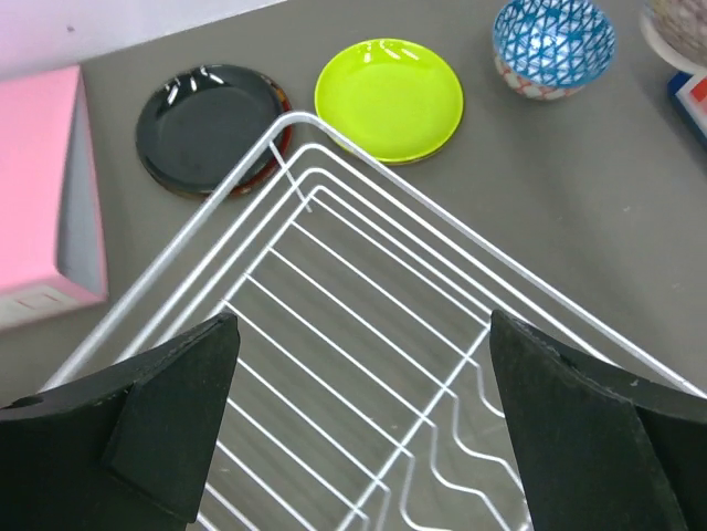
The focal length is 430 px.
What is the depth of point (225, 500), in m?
0.353
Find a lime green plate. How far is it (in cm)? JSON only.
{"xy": [389, 99], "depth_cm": 45.6}
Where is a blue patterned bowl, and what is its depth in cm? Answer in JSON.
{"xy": [552, 45], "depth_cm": 45.4}
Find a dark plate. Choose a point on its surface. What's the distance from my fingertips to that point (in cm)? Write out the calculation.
Where the fingertips would meet: at (361, 322), depth ≈ 14.9 cm
Dark plate: at (211, 126), depth ≈ 44.4 cm
Ahead = object depth - fingertip depth = 44.4 - 14.9 = 29.5 cm
Right of the fingertips ≈ -15.4 cm
Down from the fingertips ≈ -16.3 cm
Distance = √(ahead² + right² + down²) = √(29.5² + (-15.4)² + (-16.3)²) = 37.1 cm
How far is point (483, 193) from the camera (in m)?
0.431
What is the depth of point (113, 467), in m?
0.077
